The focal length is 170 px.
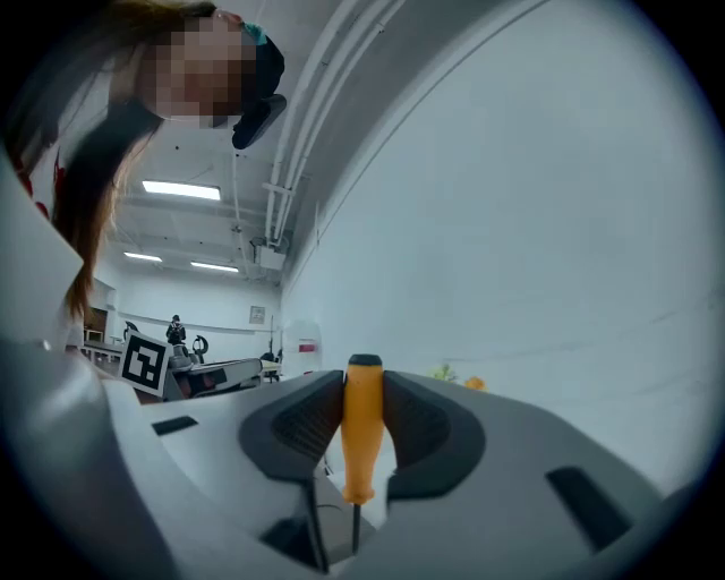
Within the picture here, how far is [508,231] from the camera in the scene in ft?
0.955

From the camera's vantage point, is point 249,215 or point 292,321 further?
point 249,215

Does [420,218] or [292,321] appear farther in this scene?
[292,321]

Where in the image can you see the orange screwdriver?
[363, 435]

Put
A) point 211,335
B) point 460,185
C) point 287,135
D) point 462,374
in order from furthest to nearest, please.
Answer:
point 211,335 → point 287,135 → point 460,185 → point 462,374

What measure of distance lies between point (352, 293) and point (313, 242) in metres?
1.158

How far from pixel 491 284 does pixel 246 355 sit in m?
5.216

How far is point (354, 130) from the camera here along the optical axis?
124.4 centimetres

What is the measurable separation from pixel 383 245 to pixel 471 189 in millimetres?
383

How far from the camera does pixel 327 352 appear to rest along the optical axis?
1.083m

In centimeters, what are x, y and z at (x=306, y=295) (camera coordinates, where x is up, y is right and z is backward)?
(-7.1, -60.6, -178.5)

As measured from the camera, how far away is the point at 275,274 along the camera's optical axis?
437.5cm

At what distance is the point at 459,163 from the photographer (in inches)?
15.50

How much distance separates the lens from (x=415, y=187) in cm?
54.8

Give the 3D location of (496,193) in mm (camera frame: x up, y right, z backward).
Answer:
(223, 312, -309)

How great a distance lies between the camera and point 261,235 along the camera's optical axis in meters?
2.975

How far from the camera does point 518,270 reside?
0.271m

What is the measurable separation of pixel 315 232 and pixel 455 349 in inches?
68.19
